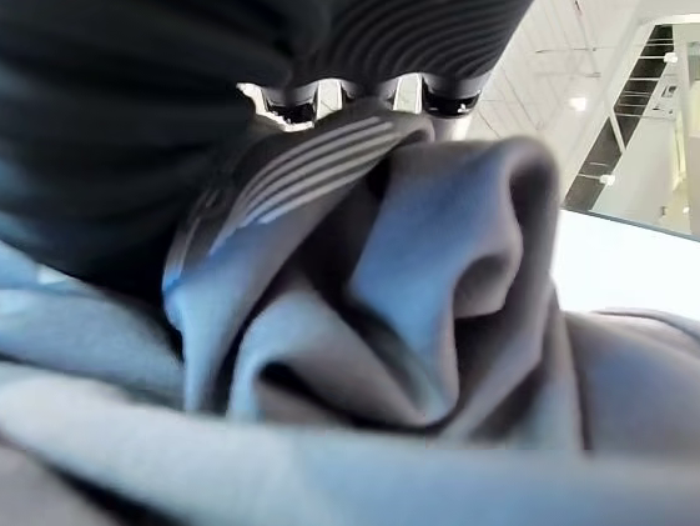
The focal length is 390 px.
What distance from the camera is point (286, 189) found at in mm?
69

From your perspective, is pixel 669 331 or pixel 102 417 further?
pixel 669 331

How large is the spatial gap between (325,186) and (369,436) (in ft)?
0.139

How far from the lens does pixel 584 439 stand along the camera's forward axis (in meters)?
0.067

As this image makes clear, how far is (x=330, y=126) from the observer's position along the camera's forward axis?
74mm

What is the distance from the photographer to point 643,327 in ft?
0.292

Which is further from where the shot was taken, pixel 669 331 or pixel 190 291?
pixel 669 331

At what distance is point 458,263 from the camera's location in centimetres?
6.3

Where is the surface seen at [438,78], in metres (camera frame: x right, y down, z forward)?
(0.019, -0.041, 0.092)

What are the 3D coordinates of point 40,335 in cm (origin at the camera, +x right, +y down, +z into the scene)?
(-5.5, 1.3, 6.7)

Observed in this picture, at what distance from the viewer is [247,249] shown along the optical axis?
6.5 centimetres

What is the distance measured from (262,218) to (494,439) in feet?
0.181

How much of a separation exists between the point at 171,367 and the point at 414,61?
0.250 feet

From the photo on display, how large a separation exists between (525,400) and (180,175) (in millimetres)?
72

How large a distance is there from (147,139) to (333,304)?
0.039m

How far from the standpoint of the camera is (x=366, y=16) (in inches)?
2.73

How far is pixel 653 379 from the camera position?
7.1cm

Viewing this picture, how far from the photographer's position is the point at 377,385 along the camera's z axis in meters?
0.063

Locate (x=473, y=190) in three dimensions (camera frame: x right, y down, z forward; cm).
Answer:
(2.0, -1.2, 6.6)

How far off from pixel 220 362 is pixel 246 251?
0.019m
